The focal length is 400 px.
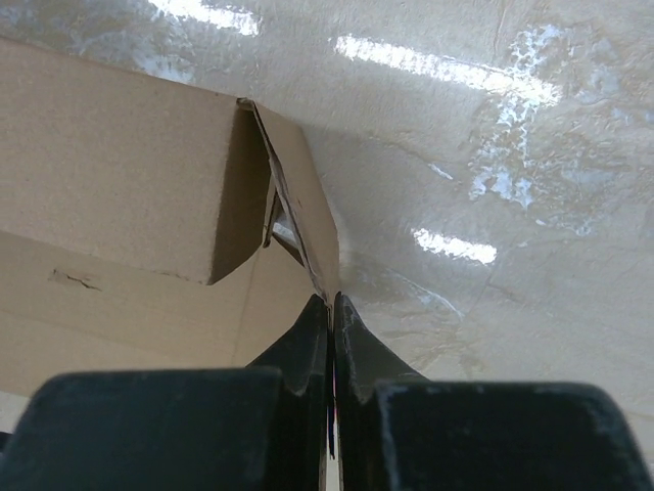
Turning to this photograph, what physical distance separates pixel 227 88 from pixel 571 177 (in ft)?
0.52

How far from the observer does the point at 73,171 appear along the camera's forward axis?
0.308 feet

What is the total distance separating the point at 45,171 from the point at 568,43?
0.19 m

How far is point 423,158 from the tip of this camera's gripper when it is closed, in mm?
80

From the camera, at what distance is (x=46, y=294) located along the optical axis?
20.5 cm

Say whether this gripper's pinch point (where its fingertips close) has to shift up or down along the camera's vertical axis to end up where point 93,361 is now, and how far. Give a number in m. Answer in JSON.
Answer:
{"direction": "down", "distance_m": 0.043}

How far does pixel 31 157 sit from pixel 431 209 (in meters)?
0.15

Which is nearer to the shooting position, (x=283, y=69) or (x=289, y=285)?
(x=283, y=69)

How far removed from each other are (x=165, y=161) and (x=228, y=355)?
0.494 feet

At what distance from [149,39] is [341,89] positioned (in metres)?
0.09

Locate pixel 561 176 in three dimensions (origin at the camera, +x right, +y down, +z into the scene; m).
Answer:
(0.103, -0.034, 0.181)

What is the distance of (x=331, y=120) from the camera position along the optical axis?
179 millimetres

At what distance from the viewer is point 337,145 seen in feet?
0.60

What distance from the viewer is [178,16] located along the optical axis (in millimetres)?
168

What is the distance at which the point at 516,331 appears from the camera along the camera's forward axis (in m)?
0.21

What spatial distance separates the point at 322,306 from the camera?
0.408 ft

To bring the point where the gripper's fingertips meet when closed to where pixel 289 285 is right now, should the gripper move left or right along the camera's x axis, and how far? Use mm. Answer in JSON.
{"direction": "left", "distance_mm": 21}

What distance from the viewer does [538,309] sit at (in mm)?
205

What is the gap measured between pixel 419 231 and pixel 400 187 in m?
0.02

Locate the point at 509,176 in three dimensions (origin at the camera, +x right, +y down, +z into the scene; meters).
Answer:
(0.079, -0.034, 0.182)

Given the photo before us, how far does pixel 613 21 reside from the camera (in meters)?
0.16

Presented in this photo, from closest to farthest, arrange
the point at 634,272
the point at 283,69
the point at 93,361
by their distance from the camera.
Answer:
the point at 283,69 < the point at 634,272 < the point at 93,361

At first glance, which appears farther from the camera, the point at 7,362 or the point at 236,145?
the point at 7,362

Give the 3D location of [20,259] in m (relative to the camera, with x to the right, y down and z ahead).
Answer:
(-0.158, 0.004, 0.200)

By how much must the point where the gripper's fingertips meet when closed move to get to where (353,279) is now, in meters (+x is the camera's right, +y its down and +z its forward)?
(0.011, -0.004, 0.057)

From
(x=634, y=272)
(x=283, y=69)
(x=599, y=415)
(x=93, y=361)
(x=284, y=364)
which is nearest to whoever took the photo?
(x=599, y=415)

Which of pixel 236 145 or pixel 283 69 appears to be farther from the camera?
pixel 283 69
